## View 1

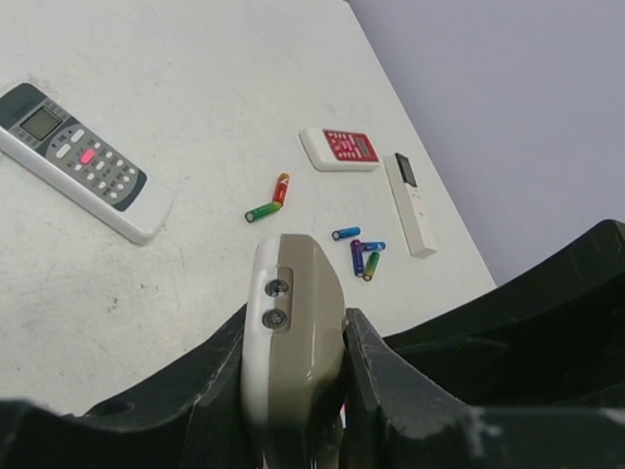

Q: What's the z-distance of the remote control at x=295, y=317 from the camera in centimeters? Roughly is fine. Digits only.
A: 10
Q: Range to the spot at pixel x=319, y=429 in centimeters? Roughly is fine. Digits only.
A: 11
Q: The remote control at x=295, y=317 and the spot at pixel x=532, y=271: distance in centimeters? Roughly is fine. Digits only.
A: 10
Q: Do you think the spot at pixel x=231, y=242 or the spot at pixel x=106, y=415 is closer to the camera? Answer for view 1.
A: spot at pixel x=106, y=415
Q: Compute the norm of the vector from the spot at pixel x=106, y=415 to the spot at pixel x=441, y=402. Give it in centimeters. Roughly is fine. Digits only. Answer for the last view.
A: 5
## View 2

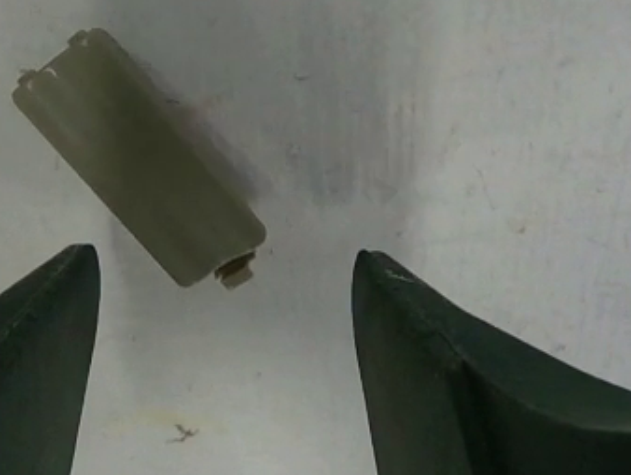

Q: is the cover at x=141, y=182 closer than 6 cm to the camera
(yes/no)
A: No
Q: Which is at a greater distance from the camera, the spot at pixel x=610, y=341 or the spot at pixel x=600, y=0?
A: spot at pixel x=610, y=341
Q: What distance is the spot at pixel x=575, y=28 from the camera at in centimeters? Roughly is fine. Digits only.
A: 14
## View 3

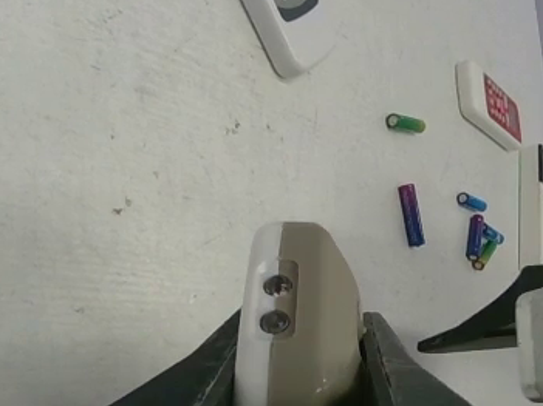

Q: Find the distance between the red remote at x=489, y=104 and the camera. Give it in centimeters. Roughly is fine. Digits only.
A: 55
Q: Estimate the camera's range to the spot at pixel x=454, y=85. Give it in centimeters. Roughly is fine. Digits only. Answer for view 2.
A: 15
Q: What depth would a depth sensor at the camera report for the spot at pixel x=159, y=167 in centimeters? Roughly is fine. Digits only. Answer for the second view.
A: 14
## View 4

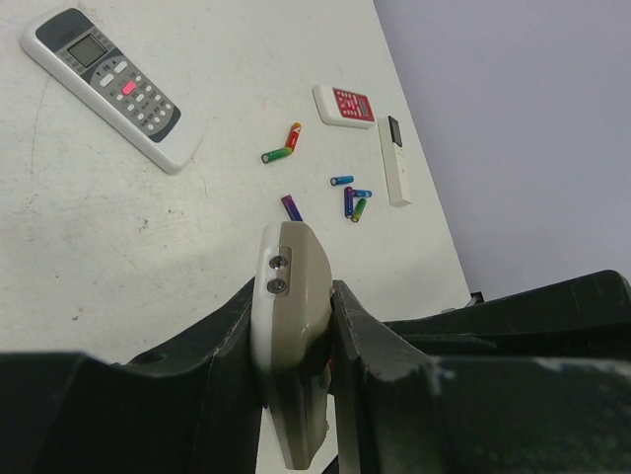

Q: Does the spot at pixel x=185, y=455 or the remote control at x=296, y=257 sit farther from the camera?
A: remote control at x=296, y=257
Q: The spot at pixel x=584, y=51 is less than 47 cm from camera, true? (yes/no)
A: No
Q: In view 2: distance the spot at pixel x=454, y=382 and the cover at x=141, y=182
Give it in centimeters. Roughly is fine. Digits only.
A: 8
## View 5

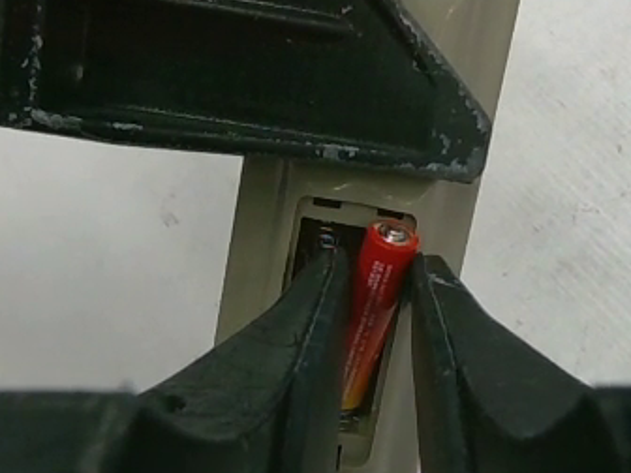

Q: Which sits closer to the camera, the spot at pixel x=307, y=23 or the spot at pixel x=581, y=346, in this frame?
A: spot at pixel x=307, y=23
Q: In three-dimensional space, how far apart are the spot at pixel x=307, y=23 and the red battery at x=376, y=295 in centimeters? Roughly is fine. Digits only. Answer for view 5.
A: 5
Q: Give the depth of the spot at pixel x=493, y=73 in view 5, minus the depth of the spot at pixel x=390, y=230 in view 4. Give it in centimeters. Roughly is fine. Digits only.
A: -45
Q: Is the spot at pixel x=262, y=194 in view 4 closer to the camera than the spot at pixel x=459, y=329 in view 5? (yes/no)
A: No
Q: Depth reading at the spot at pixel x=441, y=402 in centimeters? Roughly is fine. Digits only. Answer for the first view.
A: 8
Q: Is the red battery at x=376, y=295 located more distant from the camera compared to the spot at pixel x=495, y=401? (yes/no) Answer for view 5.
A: Yes
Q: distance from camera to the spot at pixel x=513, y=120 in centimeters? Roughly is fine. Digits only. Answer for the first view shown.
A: 78
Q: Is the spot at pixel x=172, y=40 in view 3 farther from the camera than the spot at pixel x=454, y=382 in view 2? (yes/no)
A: Yes
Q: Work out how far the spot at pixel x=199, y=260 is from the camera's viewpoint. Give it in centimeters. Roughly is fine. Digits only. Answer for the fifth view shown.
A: 35
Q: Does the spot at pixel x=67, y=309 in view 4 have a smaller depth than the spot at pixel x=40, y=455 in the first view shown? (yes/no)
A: No
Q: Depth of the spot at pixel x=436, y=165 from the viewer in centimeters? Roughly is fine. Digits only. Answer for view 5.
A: 13
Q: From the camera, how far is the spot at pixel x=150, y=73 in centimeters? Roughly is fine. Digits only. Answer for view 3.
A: 26
